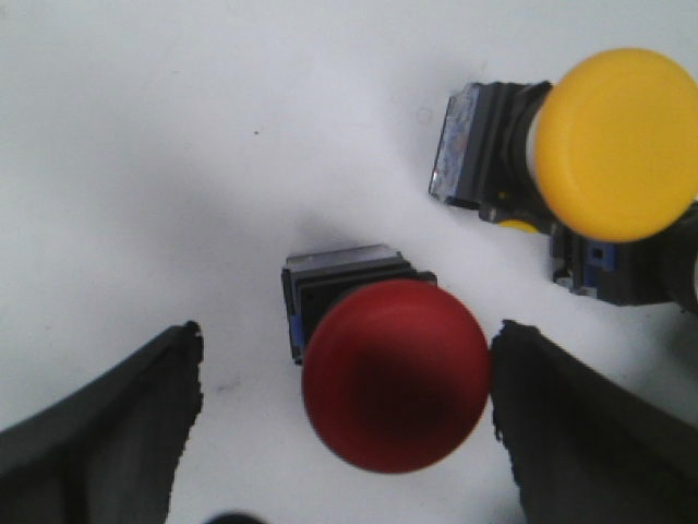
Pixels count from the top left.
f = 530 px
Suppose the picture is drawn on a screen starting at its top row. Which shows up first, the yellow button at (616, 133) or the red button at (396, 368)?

the yellow button

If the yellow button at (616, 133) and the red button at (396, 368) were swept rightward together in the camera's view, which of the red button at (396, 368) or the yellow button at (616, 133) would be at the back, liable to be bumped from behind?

the red button

